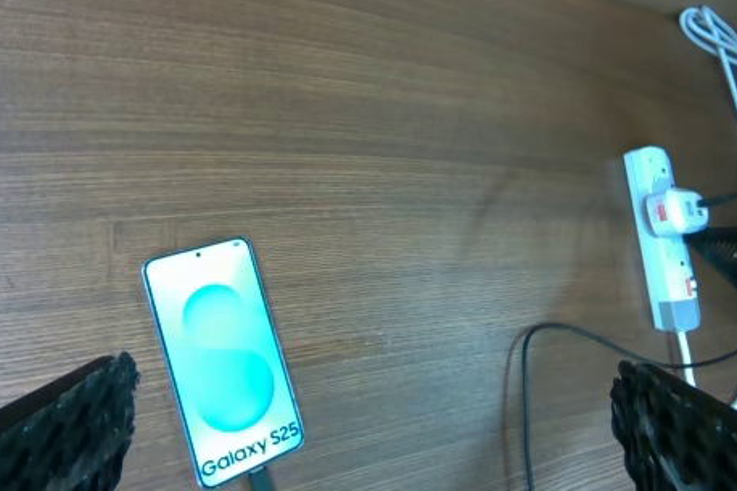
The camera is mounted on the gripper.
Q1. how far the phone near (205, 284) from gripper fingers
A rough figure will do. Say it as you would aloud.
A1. two hundred sixty-seven millimetres

